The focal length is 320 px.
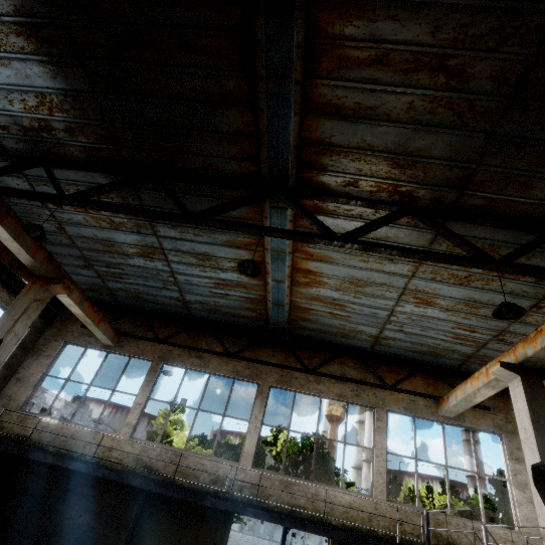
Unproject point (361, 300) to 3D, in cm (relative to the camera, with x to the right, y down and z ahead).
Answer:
(273, 85, 976)

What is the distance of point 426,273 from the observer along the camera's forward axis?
818 cm

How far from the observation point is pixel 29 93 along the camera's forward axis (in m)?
6.58

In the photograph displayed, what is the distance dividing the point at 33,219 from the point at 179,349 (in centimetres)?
636

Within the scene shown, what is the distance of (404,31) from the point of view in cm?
453

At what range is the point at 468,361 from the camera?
11077mm

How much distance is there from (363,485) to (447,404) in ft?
117

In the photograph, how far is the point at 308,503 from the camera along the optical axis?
9.37 meters

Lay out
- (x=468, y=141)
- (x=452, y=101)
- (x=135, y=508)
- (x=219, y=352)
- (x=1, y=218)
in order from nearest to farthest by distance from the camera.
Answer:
1. (x=452, y=101)
2. (x=468, y=141)
3. (x=1, y=218)
4. (x=135, y=508)
5. (x=219, y=352)

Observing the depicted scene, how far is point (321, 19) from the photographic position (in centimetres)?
466

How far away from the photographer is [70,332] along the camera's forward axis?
12.9 m

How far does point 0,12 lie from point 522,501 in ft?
54.8

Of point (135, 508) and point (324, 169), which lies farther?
point (135, 508)

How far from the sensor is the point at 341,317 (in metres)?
10.8

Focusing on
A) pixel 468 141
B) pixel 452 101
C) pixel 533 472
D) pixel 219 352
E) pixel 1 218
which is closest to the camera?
pixel 452 101

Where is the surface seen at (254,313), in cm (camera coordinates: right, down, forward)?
(-64, 151, 1193)

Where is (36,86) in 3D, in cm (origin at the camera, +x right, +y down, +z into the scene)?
(-463, -365, 644)

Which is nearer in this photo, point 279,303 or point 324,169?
point 324,169

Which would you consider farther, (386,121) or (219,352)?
(219,352)

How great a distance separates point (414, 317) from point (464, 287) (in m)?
1.93

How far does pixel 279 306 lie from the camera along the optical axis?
1121 cm

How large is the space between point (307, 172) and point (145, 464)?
32.5 ft

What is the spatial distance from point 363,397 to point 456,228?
6.86 m
